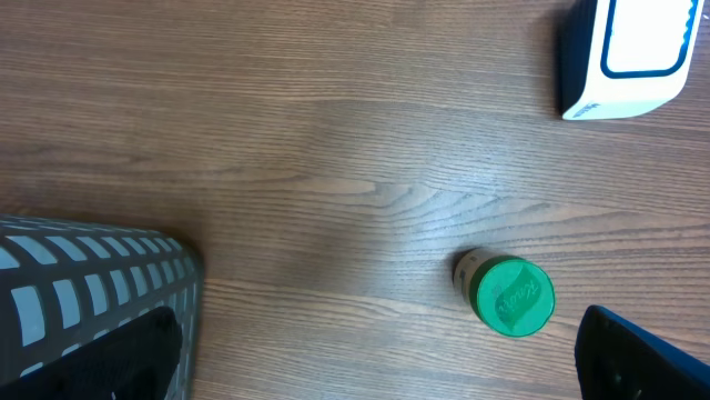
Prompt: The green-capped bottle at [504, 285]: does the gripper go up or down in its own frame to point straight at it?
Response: down

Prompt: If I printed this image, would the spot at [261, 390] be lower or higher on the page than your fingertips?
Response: lower

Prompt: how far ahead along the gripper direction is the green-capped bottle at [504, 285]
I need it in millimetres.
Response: 167

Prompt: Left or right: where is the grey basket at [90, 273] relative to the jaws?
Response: left

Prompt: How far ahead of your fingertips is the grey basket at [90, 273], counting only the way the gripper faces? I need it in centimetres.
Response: 9.1

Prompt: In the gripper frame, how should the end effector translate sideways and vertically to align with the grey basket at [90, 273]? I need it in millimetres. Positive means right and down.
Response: -148, 53

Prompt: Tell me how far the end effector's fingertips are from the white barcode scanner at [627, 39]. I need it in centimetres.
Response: 36.2

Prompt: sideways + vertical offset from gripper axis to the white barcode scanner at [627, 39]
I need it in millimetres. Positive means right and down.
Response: 235, -62

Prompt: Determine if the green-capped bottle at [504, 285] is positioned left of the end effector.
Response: no

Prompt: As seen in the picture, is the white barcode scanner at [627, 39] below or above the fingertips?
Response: above

